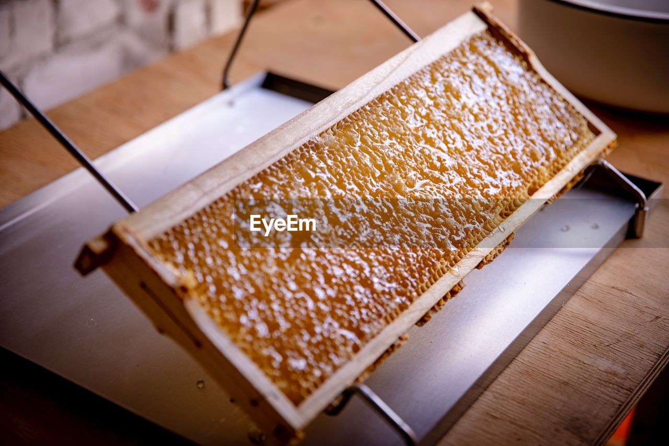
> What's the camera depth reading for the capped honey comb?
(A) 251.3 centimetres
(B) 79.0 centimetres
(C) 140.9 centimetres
(B)
